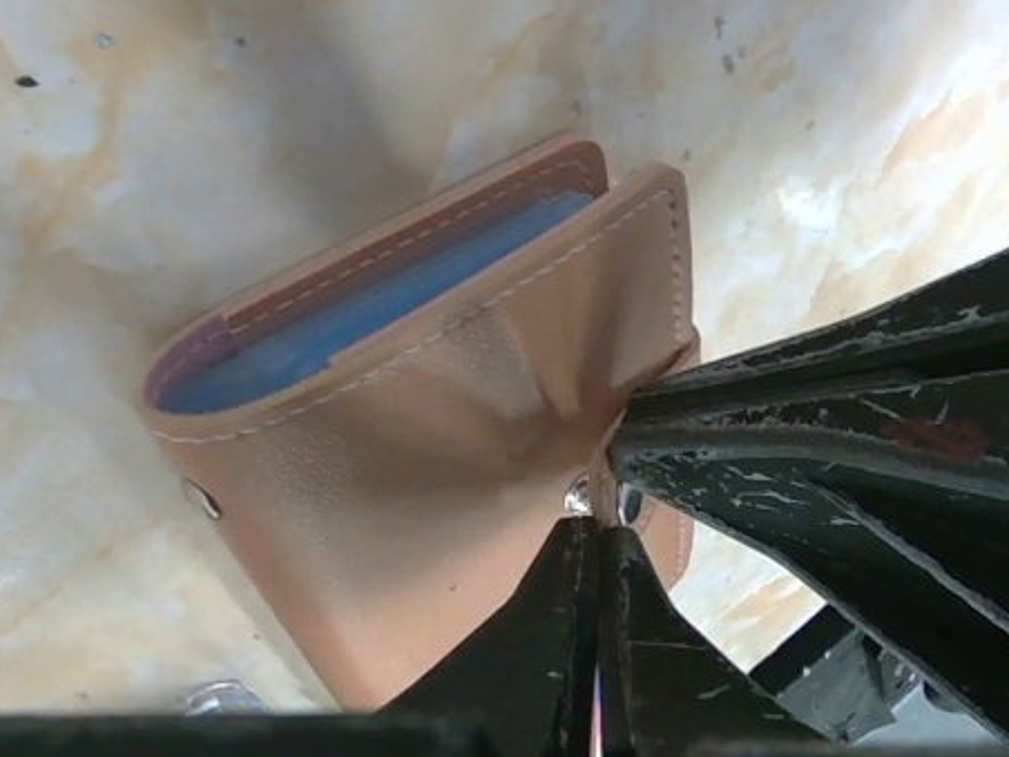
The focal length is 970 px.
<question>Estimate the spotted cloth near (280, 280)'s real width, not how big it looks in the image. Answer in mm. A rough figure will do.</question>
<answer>Spotted cloth not visible.</answer>
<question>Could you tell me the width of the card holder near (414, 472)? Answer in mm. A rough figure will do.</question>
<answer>50</answer>
